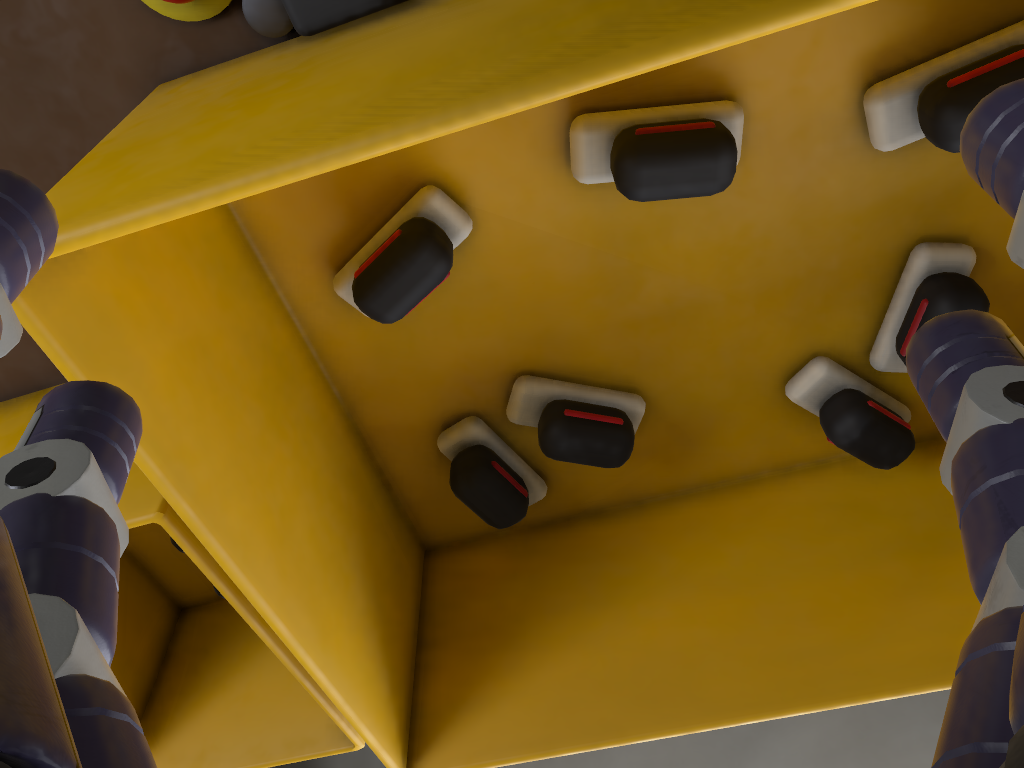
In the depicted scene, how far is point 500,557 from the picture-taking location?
1.060m

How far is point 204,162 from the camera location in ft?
1.579

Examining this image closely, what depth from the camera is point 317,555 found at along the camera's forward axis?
0.788 metres

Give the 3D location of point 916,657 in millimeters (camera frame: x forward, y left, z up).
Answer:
(797, -405, -274)

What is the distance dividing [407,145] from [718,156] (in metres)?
0.340

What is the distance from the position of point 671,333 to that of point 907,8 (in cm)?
37.5

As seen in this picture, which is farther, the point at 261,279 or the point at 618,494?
the point at 618,494

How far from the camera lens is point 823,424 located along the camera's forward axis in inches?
35.58

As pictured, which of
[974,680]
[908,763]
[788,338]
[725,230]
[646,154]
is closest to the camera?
[974,680]

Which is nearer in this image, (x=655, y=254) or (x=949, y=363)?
(x=949, y=363)

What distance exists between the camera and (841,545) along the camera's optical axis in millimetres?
920

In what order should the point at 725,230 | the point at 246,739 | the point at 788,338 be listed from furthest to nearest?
the point at 246,739, the point at 788,338, the point at 725,230

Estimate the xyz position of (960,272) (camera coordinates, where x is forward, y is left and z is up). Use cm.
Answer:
(81.8, -46.1, 11.5)

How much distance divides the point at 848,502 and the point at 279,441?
0.666m

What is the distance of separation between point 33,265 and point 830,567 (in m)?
0.896

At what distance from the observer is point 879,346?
2.905 feet

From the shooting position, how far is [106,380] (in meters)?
0.545

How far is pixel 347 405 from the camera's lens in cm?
94.8

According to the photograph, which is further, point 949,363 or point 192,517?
point 192,517

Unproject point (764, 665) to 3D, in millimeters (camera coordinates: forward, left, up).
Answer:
(838, -266, -296)

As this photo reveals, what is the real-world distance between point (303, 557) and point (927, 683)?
2.023ft

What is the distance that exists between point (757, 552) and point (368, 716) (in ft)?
1.572

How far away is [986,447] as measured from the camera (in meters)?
0.168
